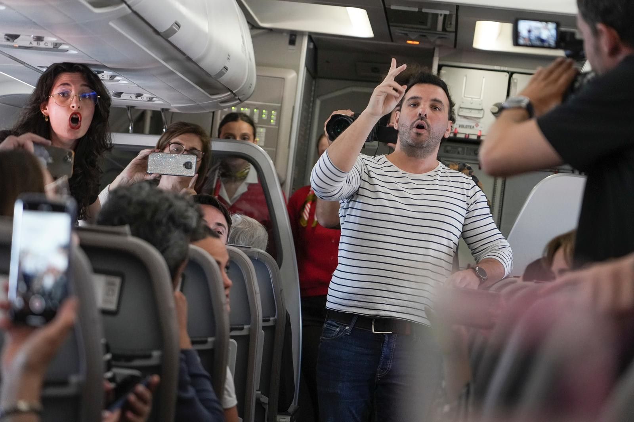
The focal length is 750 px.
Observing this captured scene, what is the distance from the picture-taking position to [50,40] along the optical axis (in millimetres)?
3346

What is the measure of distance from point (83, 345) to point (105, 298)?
33cm

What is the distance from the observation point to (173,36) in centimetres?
347

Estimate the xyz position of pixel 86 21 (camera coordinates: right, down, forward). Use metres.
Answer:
(-0.90, -0.74, 2.95)

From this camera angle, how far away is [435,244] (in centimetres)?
294

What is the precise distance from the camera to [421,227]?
9.66ft

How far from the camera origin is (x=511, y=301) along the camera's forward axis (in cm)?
153

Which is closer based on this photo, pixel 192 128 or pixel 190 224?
pixel 190 224

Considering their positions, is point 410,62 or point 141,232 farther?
point 410,62

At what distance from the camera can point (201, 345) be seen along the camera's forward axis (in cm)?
225

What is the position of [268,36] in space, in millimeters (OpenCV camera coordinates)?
(-454, -1623, 6992)

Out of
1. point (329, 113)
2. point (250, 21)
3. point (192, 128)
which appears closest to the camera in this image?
point (192, 128)

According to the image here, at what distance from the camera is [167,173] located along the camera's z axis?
3029mm

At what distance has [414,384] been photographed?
2.87 meters

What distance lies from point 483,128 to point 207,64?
342 cm

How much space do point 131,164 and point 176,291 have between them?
5.63 ft

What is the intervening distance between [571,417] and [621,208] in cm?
41

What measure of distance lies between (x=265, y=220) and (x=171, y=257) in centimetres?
273

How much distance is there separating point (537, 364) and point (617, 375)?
0.14 m

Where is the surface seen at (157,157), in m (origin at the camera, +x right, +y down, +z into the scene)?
(-0.65, -0.22, 3.05)

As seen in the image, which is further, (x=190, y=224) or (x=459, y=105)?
(x=459, y=105)

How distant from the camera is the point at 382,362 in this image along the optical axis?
2.88m

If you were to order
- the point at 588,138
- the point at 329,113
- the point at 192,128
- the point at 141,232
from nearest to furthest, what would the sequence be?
the point at 588,138, the point at 141,232, the point at 192,128, the point at 329,113
